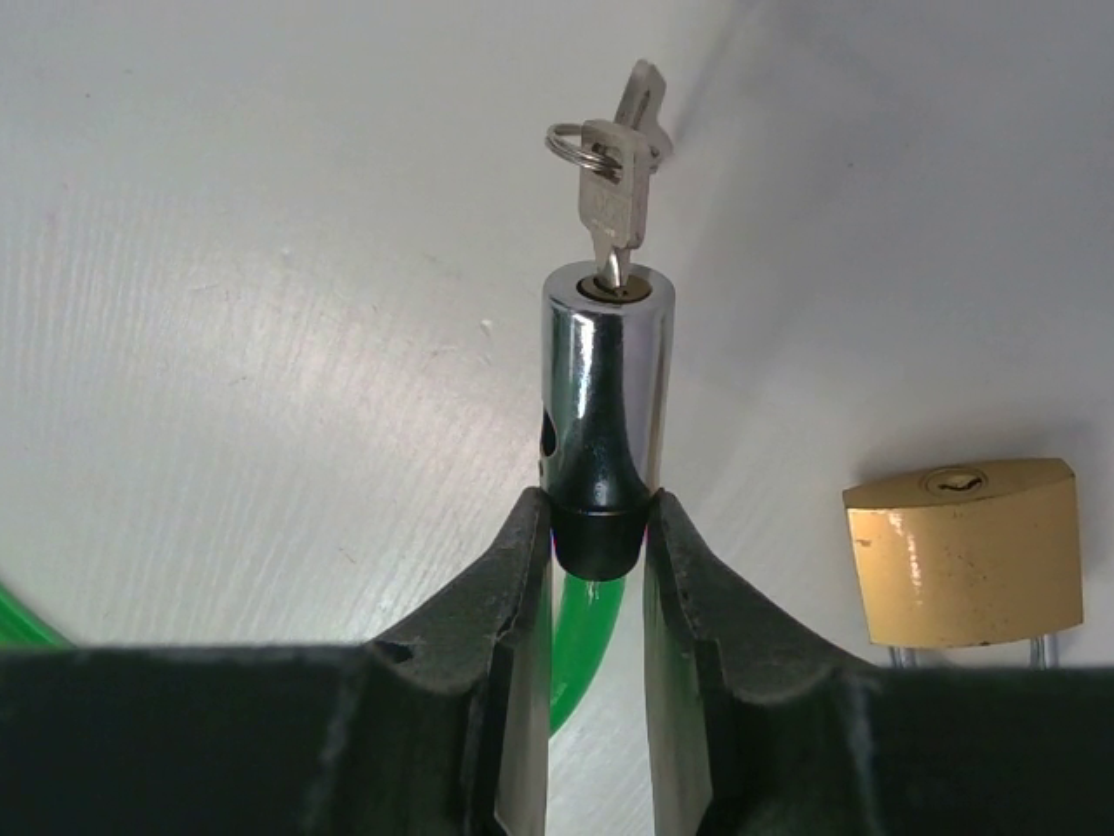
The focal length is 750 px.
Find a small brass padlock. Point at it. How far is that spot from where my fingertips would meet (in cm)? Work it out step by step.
Where the fingertips would meet: pixel (603, 503), depth ≈ 14.9 cm
Small brass padlock: pixel (966, 556), depth ≈ 16.6 cm
Forward = object depth − fingertip depth = 16.6 − 14.9 = 1.7 cm
Right of the fingertips ≈ 8.0 cm
Down from the fingertips ≈ 1.4 cm
Distance = √(forward² + right² + down²) = √(1.7² + 8.0² + 1.4²) = 8.3 cm
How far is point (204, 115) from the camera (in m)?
0.177
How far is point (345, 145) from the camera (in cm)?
17.3
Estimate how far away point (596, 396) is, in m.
0.125
